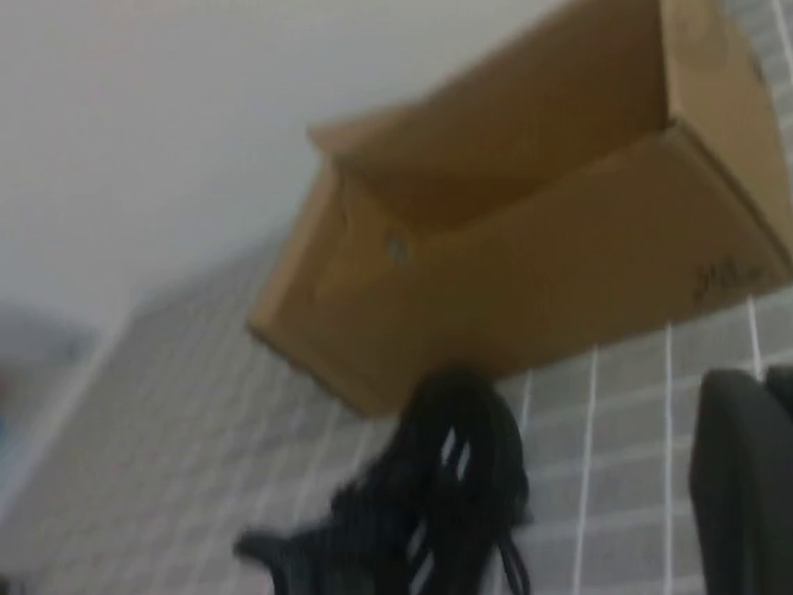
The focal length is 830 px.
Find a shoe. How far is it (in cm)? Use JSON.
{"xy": [416, 496], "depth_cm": 48.7}
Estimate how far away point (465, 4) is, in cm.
80.0
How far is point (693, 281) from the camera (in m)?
0.45
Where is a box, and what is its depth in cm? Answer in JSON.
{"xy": [555, 262], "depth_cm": 45.6}
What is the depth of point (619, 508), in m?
0.42
